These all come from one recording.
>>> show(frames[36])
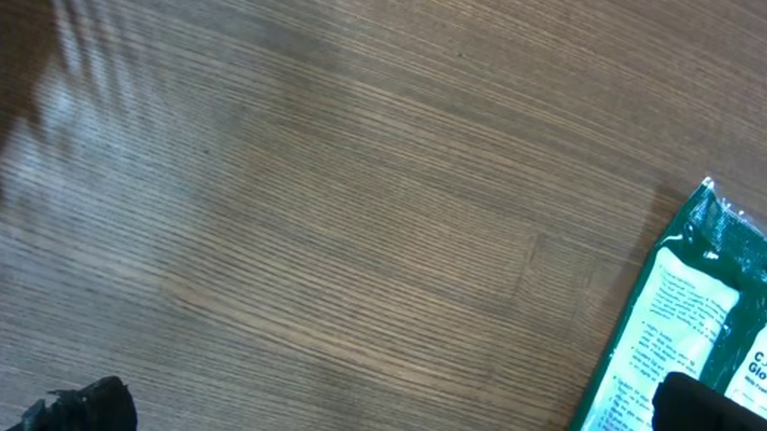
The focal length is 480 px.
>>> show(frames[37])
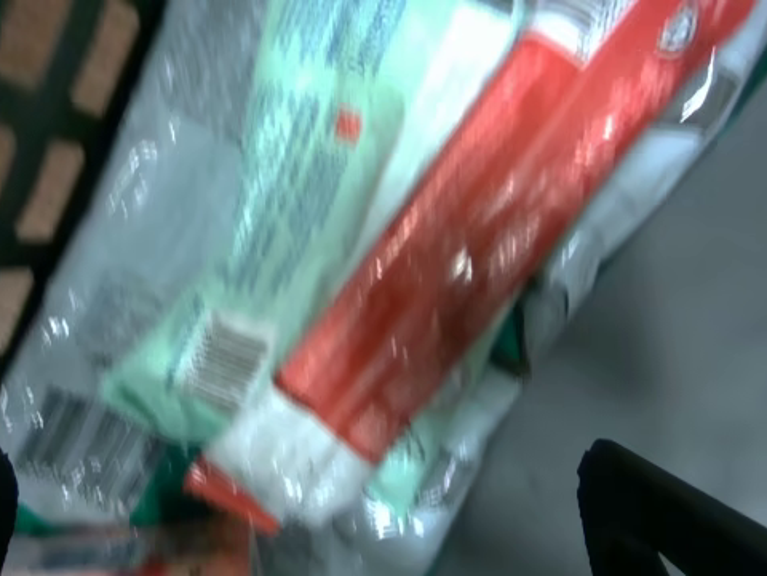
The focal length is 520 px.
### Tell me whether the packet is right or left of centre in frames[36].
right

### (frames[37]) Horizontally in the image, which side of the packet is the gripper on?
left

